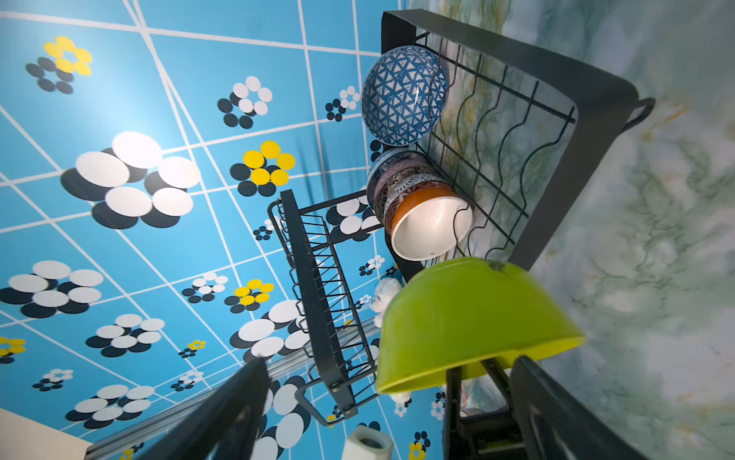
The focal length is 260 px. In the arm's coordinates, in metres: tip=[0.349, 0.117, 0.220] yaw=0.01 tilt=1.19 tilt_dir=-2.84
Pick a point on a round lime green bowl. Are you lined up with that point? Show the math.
Round lime green bowl: pixel (473, 310)
Spot straight below the gripper: (711, 219)
Gap right in the image ≈ -0.012 m
Gap up in the image ≈ -0.013 m
Image right, in the arm's axes = (cos(yaw), sin(yaw)) = (cos(0.01), sin(0.01)) = (1.000, 0.010)
Image up, in the arm's axes = (-sin(yaw), cos(yaw)) = (-0.010, 1.000)
Move = gap right * image right + gap up * image up = -0.012 * (1.000, 0.010) + (-0.013) * (-0.010, 1.000) = (-0.012, -0.013) m
Goal = tip + move = (0.349, 0.117) + (-0.012, -0.013) = (0.337, 0.104) m
Length of the move = sqrt((-0.012)^2 + (-0.013)^2) = 0.018 m
Lined up (within 0.02 m)? 0.018 < 0.02, so yes
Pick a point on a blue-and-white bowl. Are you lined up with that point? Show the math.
Blue-and-white bowl: pixel (407, 87)
Spot straight below the gripper: (711, 219)
Gap right in the image ≈ -0.278 m
Gap up in the image ≈ 0.005 m
Image right, in the arm's axes = (cos(yaw), sin(yaw)) = (cos(0.01), sin(0.01)) = (1.000, 0.010)
Image up, in the arm's axes = (-sin(yaw), cos(yaw)) = (-0.010, 1.000)
Move = gap right * image right + gap up * image up = -0.278 * (1.000, 0.010) + 0.005 * (-0.010, 1.000) = (-0.278, 0.002) m
Goal = tip + move = (0.349, 0.117) + (-0.278, 0.002) = (0.071, 0.119) m
Length of the move = sqrt((-0.278)^2 + 0.002^2) = 0.278 m
Lined up (within 0.02 m)? 0.278 >= 0.02, so no
